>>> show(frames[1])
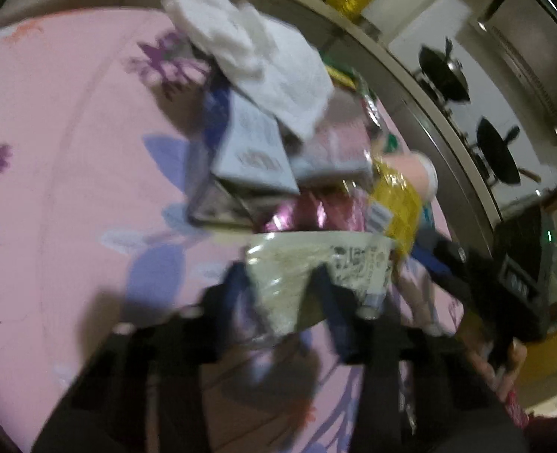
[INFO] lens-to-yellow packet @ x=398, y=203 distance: 167 mm.
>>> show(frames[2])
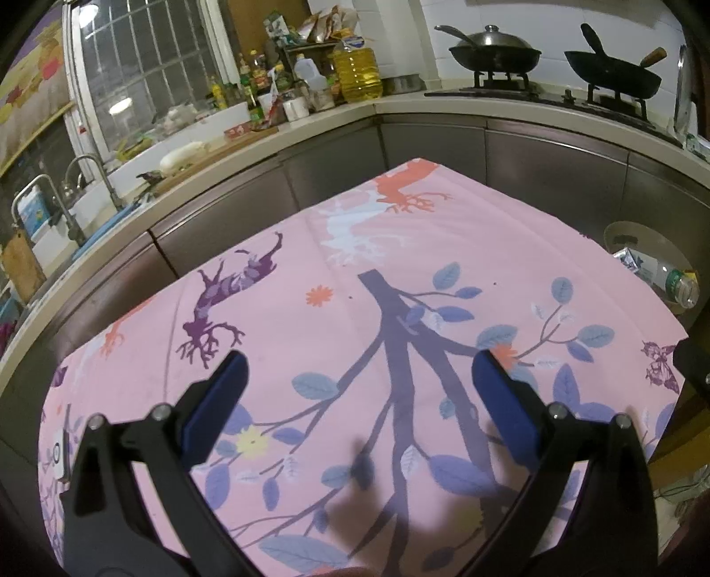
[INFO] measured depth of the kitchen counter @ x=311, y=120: 710 mm.
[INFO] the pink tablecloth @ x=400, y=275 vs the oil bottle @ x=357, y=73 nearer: The pink tablecloth.
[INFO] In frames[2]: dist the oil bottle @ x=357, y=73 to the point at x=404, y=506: 1221 mm.
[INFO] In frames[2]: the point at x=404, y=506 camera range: 143 mm.
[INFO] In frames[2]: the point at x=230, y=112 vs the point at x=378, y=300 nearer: The point at x=378, y=300.
